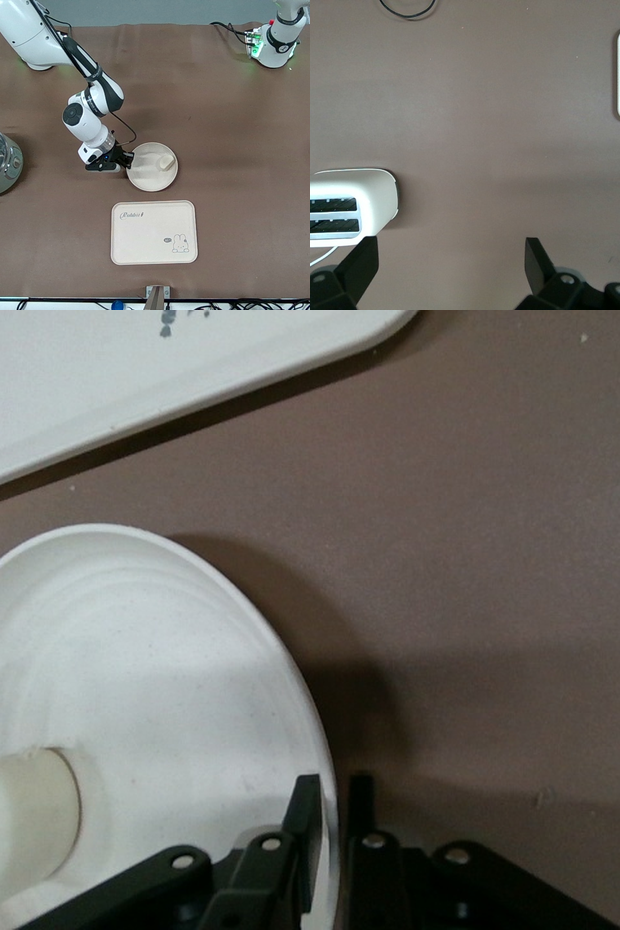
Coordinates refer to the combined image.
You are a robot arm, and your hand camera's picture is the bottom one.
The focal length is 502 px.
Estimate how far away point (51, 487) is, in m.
0.215
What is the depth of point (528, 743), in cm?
14.7
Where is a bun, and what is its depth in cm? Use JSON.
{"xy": [9, 820], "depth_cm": 18.6}
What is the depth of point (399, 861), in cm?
11.1
